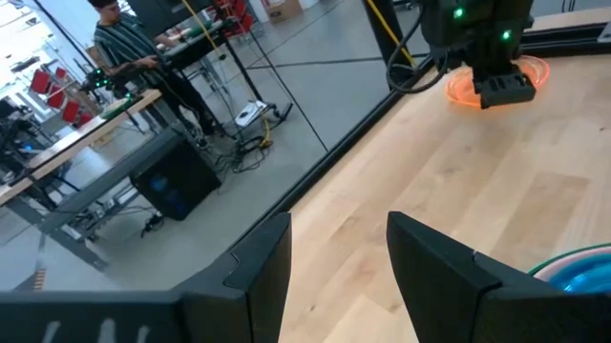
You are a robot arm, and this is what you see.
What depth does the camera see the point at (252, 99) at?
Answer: 132.6 in.
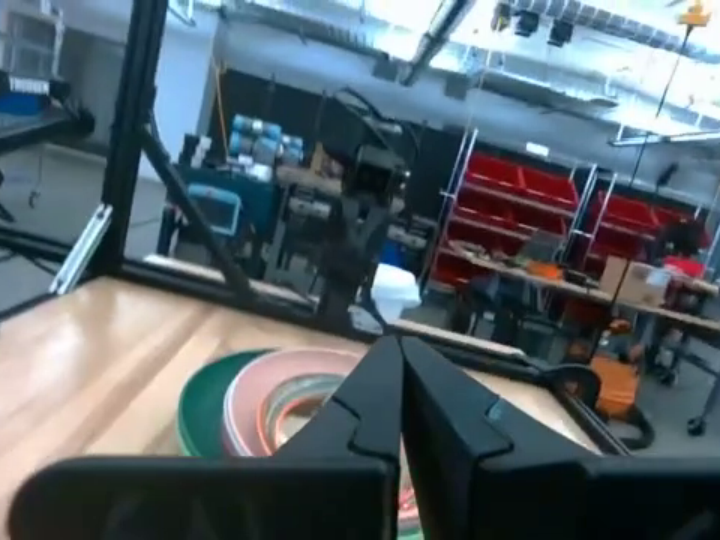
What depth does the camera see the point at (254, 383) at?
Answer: 15.0 in.
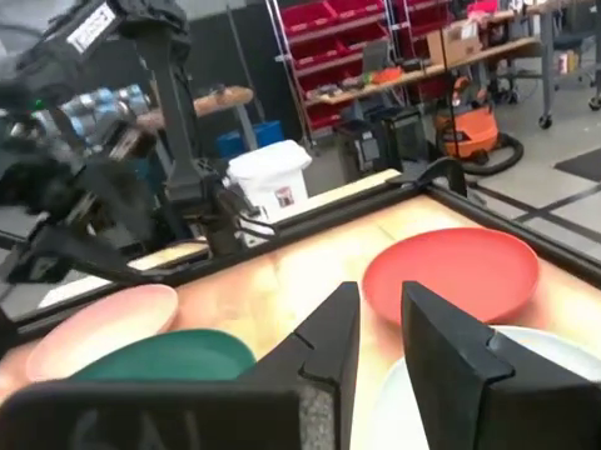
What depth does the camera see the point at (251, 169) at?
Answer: 89.3 in.
